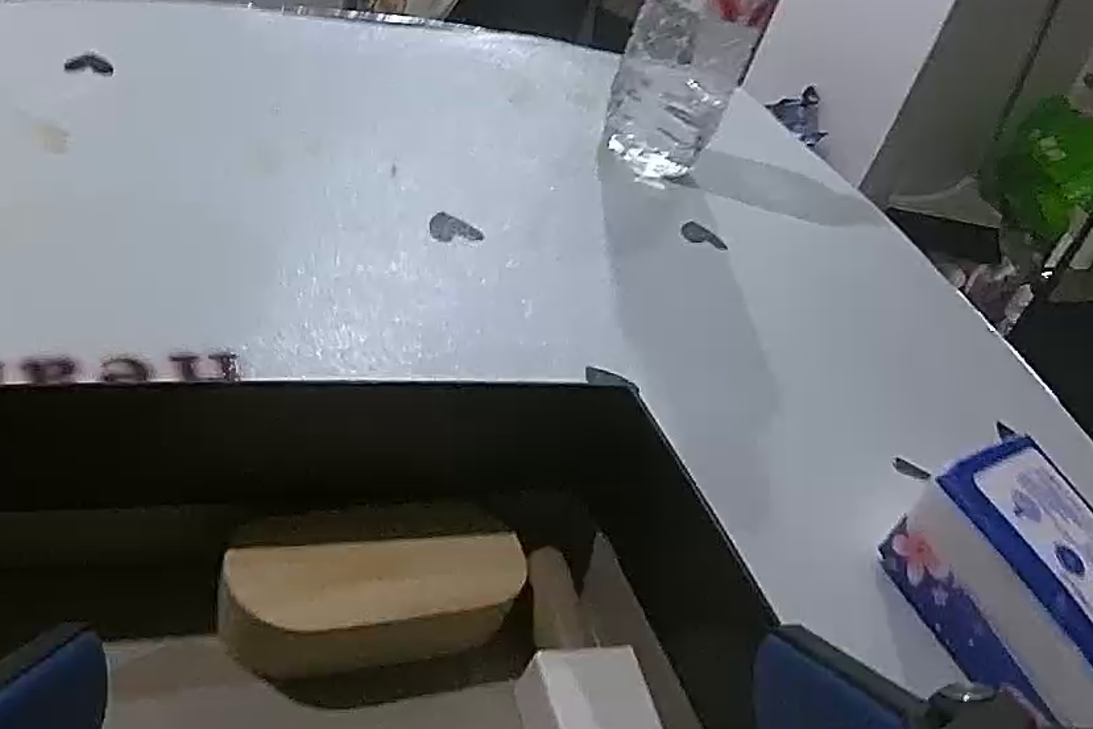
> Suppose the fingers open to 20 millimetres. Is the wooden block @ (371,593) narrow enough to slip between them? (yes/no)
No
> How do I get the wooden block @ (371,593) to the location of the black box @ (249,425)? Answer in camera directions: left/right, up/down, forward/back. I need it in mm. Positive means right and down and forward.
-30, -44, -7
